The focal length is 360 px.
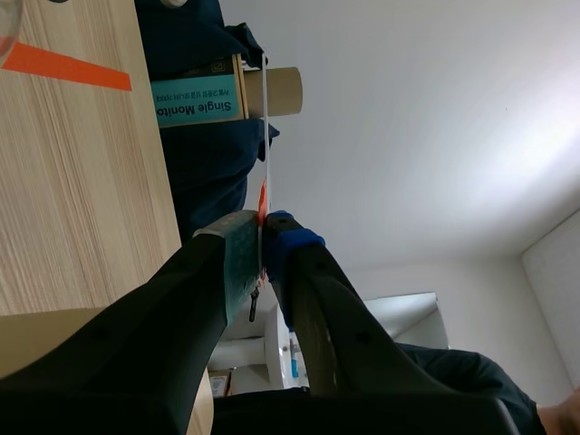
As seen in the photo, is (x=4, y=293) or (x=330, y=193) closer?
(x=4, y=293)

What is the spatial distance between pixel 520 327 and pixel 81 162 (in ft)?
9.152

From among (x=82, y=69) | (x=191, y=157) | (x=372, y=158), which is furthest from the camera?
(x=372, y=158)

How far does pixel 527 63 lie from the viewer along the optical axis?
3.499 ft

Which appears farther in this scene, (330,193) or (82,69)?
(330,193)

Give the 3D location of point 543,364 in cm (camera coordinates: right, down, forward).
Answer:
(160.9, 97.0, 226.9)

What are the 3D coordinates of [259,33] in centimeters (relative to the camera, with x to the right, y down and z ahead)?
(-9.6, -48.4, 93.8)

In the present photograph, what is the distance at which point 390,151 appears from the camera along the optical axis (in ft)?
4.630

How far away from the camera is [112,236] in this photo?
33.8 centimetres

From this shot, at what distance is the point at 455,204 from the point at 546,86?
756 mm

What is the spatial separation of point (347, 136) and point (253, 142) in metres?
0.813

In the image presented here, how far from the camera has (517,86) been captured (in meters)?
1.140

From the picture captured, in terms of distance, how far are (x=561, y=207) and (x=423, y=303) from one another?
3.604 feet

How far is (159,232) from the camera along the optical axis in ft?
1.465

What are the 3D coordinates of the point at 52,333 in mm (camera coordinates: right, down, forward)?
(-109, 53, 157)

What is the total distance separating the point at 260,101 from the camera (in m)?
0.583

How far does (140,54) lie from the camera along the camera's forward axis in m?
0.442

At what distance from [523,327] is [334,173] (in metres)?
1.857

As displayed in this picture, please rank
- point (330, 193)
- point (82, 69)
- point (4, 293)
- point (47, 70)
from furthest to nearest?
point (330, 193), point (82, 69), point (47, 70), point (4, 293)

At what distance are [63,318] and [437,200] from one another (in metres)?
1.803

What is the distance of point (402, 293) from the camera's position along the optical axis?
2.537m

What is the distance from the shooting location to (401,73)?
107.8 centimetres

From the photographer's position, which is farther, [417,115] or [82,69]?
[417,115]
